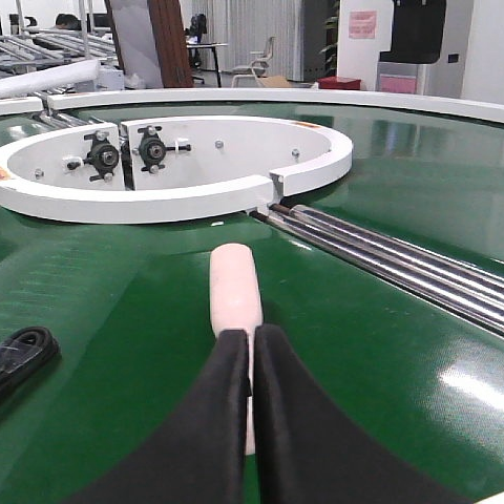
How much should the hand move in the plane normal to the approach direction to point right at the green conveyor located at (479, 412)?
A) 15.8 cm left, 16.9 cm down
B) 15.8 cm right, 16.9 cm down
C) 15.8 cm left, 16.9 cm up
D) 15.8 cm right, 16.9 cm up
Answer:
B)
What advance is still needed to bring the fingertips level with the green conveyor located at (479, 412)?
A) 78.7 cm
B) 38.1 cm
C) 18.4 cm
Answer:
C)
